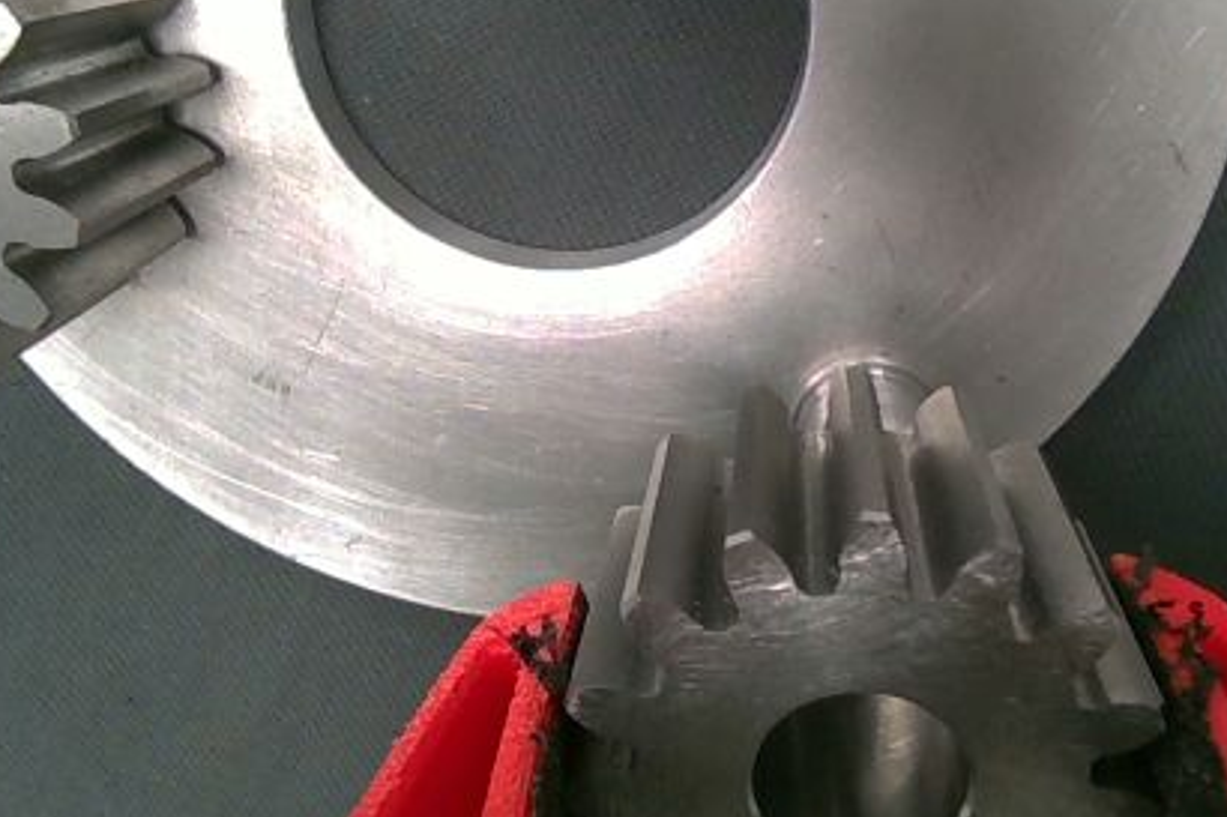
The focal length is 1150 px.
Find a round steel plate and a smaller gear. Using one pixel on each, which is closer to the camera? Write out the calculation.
Round steel plate: pixel (1027, 79), depth ≈ 11.2 cm
Smaller gear: pixel (854, 740), depth ≈ 8.5 cm
Compare the depths: 8.5 < 11.2
Closer to the camera: smaller gear
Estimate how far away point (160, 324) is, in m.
0.120
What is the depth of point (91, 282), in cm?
9.8
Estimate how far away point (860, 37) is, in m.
0.111
